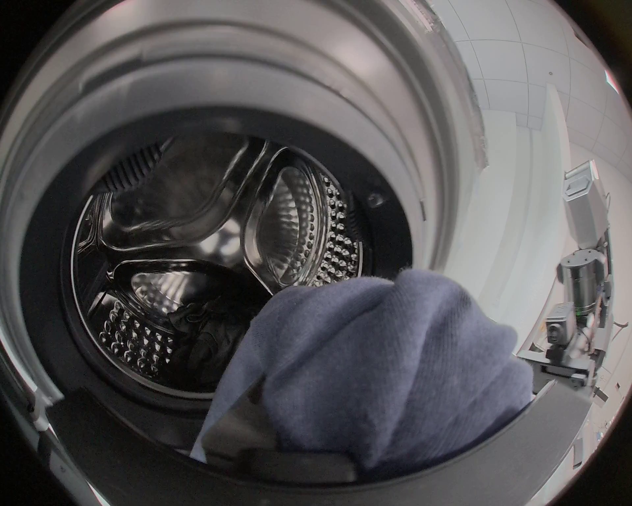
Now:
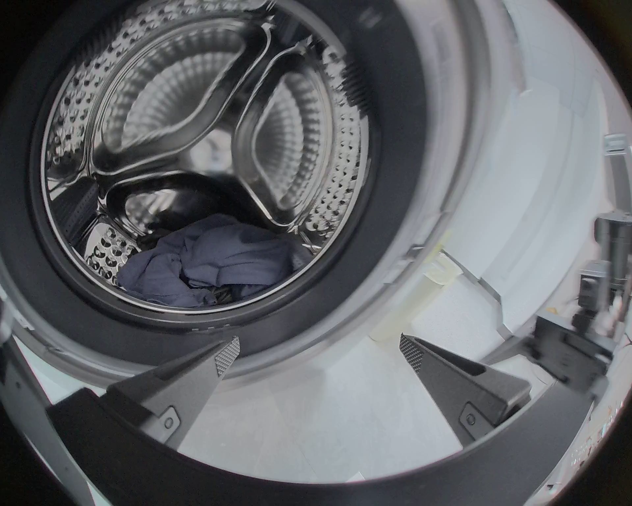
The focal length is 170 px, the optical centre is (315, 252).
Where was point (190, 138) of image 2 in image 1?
[201, 230]
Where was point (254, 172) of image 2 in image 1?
[258, 258]
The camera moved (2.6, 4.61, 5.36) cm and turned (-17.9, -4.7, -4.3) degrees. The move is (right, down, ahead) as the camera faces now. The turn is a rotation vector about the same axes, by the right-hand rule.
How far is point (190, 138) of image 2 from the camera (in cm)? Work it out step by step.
Same point in image 1: (201, 230)
Lens distortion: too large to triangulate
Depth by eye ≈ 20.1 cm
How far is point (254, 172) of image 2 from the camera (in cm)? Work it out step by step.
Same point in image 1: (258, 258)
Lens distortion: too large to triangulate
Depth by eye ≈ 29.6 cm
